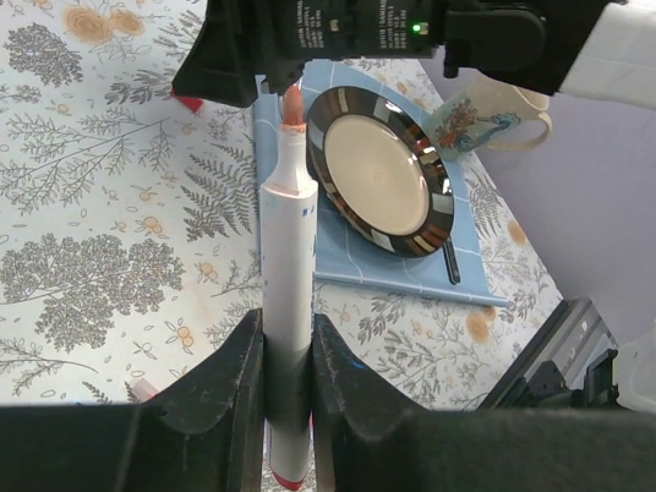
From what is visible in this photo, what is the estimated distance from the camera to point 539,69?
0.952 feet

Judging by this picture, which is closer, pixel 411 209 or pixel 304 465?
pixel 304 465

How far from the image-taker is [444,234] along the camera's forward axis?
0.58 meters

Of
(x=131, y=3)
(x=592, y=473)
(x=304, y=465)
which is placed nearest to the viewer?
(x=592, y=473)

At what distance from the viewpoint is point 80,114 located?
0.39 meters

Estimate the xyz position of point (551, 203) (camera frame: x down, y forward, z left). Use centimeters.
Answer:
(-6.5, 77.7, -34.8)

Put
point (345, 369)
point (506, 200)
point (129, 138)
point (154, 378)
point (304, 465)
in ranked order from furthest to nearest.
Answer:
point (506, 200), point (129, 138), point (154, 378), point (304, 465), point (345, 369)

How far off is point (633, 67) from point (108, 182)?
0.36 metres

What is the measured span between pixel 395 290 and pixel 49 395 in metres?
0.35

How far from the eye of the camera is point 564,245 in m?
0.79

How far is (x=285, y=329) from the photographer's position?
0.11 meters

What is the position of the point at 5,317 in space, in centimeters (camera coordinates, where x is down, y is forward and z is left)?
(4.7, 29.7, 21.2)

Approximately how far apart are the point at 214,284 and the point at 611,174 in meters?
0.60

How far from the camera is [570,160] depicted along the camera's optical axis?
29.06 inches

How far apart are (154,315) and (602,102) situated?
0.66 m

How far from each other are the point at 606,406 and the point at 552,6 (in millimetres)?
396

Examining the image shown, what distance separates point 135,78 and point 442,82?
532 mm

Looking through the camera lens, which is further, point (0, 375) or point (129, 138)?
point (129, 138)

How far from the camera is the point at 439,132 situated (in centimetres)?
67.8

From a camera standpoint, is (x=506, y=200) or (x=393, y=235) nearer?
(x=393, y=235)

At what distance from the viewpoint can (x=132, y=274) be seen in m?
0.36

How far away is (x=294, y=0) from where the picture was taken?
1.057 ft

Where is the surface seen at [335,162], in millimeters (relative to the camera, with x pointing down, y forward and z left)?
(-93, 540, -8)
